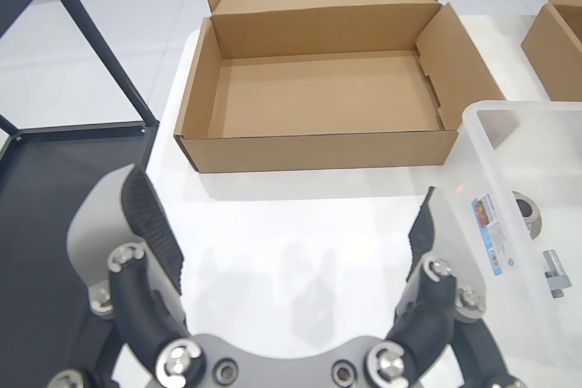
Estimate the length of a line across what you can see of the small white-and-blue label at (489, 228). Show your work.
Physical size ≈ 5.1 cm
Edges: (479, 198), (503, 266)
Apparent size = sqrt((503 - 479)^2 + (266 - 198)^2) = 72 px
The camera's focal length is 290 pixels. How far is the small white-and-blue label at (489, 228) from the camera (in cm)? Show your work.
Depth = focal length * physical size / apparent size = 290 * 5.1 / 72 = 20.5 cm
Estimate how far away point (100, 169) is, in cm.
58.3
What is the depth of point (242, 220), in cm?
29.1
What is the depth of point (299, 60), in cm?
41.7
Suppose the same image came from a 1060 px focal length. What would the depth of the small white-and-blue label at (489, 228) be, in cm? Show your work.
Depth = focal length * physical size / apparent size = 1060 * 5.1 / 72 = 75.1 cm
